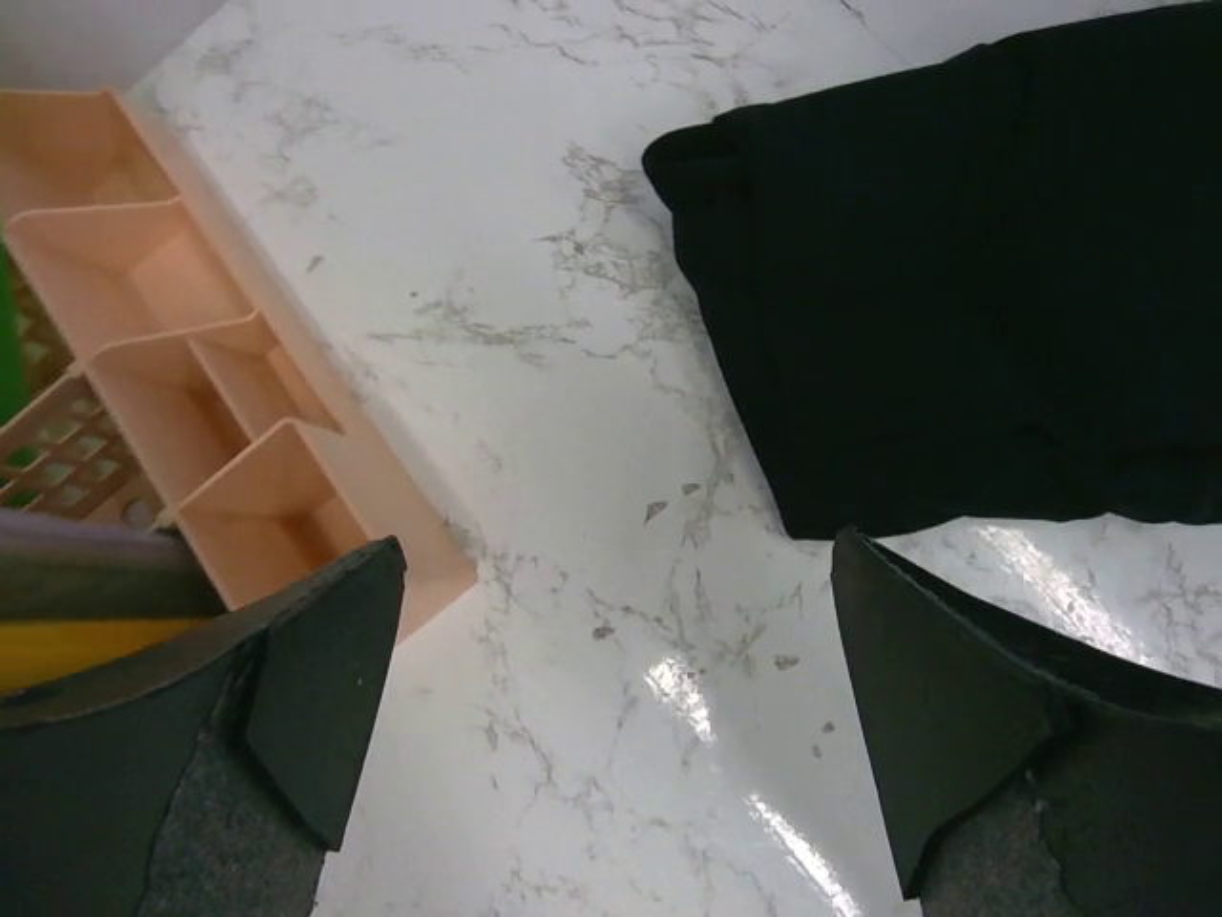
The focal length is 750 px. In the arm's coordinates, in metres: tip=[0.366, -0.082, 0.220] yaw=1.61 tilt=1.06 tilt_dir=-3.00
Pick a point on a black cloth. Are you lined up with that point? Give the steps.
Black cloth: pixel (951, 266)
Spot straight below the gripper: (705, 576)
Gap right in the picture ~ 0.113 m
Gap up in the picture ~ 0.130 m
Picture right, in the arm's axes = (cos(yaw), sin(yaw)) = (cos(1.61), sin(1.61)) = (-0.039, 0.999)
Picture up, in the arm's axes = (-sin(yaw), cos(yaw)) = (-0.999, -0.039)
Move = gap right * picture right + gap up * picture up = 0.113 * (-0.039, 0.999) + 0.130 * (-0.999, -0.039) = (-0.134, 0.108) m
Goal = tip + move = (0.366, -0.082) + (-0.134, 0.108) = (0.232, 0.026) m
Length of the move = sqrt((-0.134)**2 + 0.108**2) = 0.172 m
Lined up (within 0.02 m)? 0.172 >= 0.02, so no
